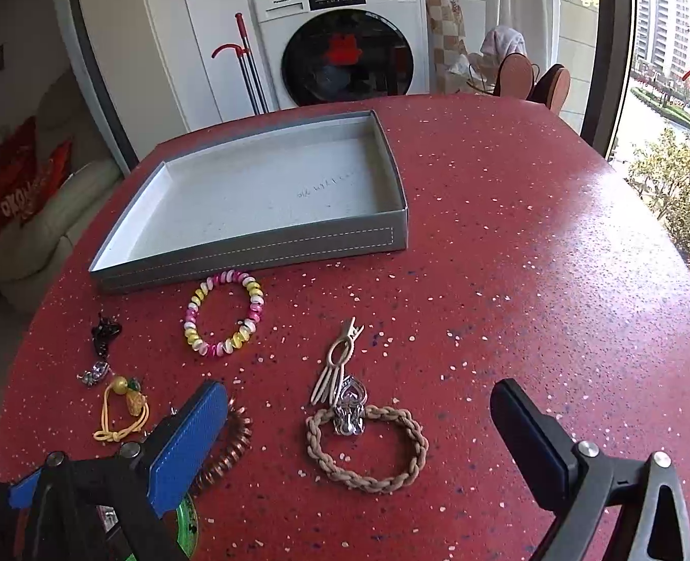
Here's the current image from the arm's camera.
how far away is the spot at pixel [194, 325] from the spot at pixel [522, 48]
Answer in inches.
42.6 in.

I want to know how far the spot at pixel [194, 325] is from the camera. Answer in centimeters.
19.9 cm.

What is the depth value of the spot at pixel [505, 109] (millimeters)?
392 mm.

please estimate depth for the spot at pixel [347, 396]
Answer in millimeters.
155 mm.

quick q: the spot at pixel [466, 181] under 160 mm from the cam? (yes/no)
No.

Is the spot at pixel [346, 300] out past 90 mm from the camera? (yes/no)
Yes.

